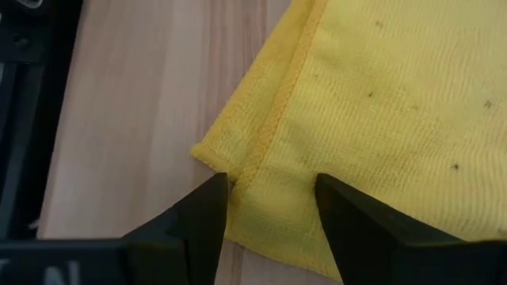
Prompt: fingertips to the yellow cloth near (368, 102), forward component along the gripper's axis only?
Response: about 1.6 centimetres

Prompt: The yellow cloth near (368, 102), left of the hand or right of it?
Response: right

